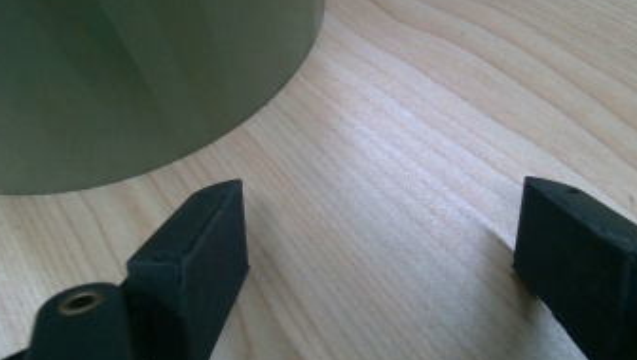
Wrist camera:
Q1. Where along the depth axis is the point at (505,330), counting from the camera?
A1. 3.7 inches

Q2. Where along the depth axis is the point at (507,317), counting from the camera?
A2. 3.8 inches

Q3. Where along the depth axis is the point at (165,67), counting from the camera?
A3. 3.8 inches

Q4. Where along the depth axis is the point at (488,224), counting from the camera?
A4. 4.2 inches

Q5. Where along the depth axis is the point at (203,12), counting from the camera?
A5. 3.6 inches

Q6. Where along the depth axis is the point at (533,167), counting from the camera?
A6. 4.5 inches

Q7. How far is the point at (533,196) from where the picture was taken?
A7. 3.1 inches

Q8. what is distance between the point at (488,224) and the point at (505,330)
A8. 1.1 inches

